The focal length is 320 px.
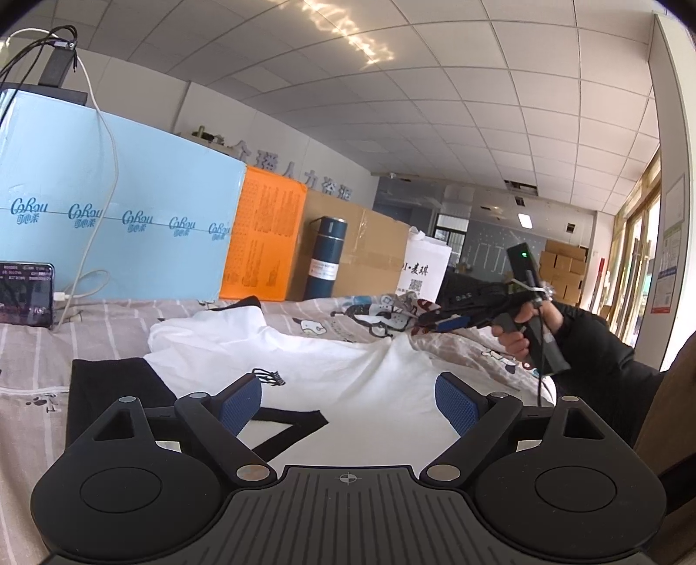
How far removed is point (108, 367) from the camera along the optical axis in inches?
8.58

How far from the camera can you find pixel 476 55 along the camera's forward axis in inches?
73.43

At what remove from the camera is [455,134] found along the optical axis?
3546 millimetres

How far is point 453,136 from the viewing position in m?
3.639

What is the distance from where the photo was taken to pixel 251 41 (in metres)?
2.238

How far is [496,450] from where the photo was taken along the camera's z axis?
7.0 cm

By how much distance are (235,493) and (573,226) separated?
20.730 ft

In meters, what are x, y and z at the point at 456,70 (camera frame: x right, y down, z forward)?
(0.918, -1.983, 2.184)

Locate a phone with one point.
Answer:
(26, 293)

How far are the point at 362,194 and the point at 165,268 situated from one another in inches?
247.99

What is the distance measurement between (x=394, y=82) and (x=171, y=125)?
108.99 inches

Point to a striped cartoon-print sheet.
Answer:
(34, 347)

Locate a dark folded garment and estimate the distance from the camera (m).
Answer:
(108, 386), 0.198 m

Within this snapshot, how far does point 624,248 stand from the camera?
3.237m

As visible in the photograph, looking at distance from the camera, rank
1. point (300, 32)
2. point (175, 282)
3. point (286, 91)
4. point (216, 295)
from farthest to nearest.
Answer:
point (286, 91), point (300, 32), point (216, 295), point (175, 282)

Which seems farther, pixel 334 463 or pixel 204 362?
pixel 204 362

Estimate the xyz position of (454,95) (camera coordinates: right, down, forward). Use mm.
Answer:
(1036, -2016, 2628)

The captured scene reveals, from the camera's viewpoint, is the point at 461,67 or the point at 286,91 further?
the point at 286,91

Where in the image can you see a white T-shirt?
[348, 360]

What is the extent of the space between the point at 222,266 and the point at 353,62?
2.915 metres

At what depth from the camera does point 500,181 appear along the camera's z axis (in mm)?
4696
